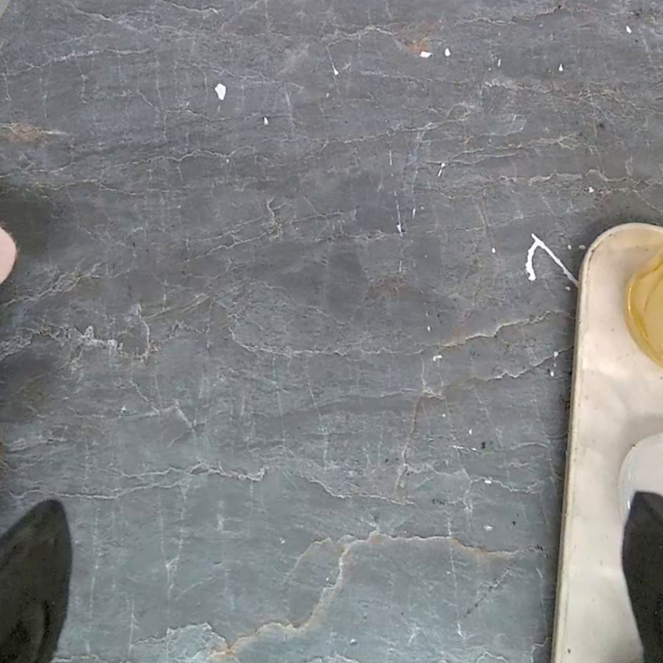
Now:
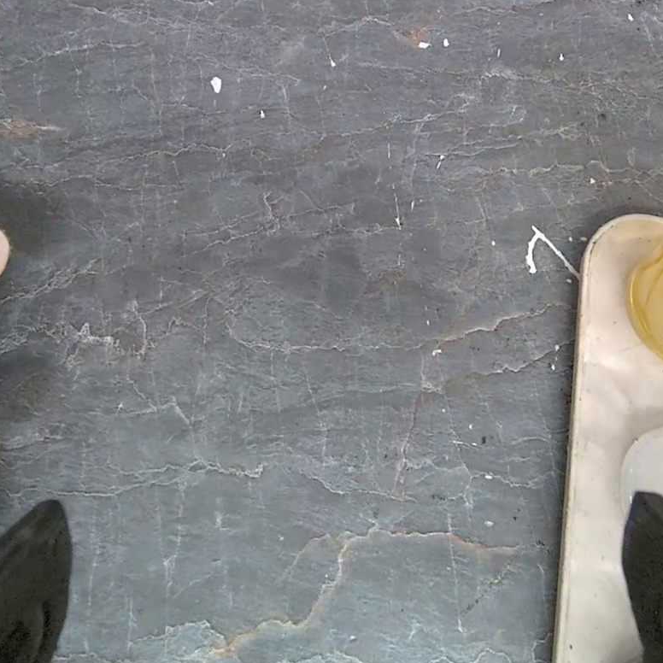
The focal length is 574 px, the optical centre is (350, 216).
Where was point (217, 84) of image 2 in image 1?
[221, 90]
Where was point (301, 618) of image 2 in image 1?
[302, 621]
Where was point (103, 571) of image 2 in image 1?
[105, 573]
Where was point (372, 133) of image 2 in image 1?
[374, 141]
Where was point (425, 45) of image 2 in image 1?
[426, 55]
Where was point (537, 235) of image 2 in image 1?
[537, 243]
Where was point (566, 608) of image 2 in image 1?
[564, 613]
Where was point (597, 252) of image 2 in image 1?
[596, 260]
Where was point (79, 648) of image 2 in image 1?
[80, 650]
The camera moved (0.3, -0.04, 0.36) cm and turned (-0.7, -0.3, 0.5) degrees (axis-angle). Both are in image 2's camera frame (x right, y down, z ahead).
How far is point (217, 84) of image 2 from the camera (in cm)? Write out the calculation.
Same point in image 1: (221, 90)
Lens distortion: small, but non-square pixels can throw off triangulation
Depth by eye ≈ 34.0 cm
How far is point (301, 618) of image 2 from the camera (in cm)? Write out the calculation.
Same point in image 1: (302, 621)
Lens distortion: small, but non-square pixels can throw off triangulation
Depth by eye ≈ 25.1 cm
